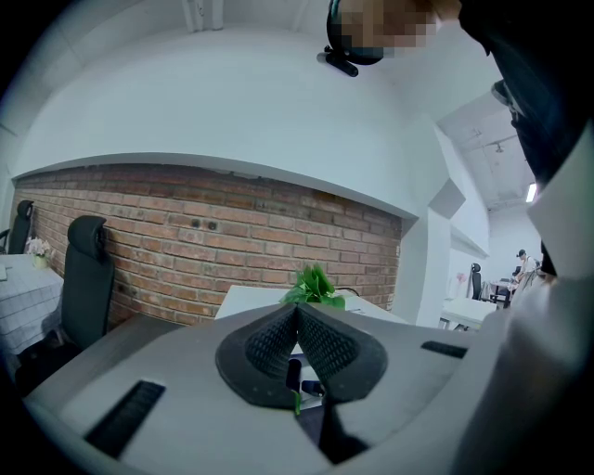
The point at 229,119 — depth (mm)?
Approx. 405 millimetres.
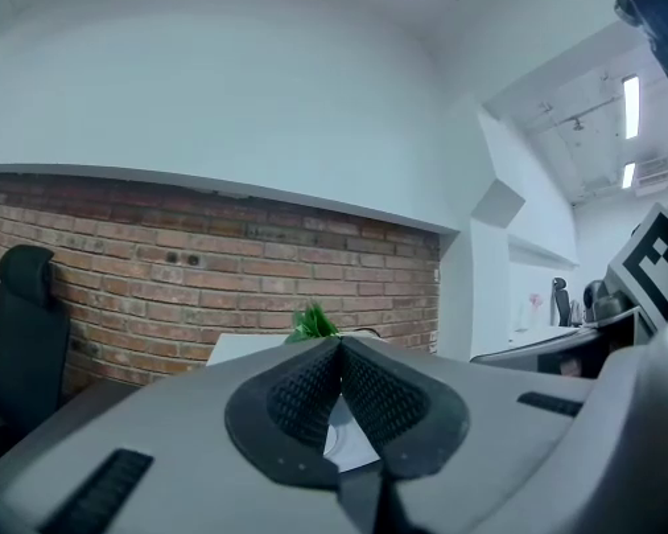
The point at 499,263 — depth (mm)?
Approx. 867 millimetres.
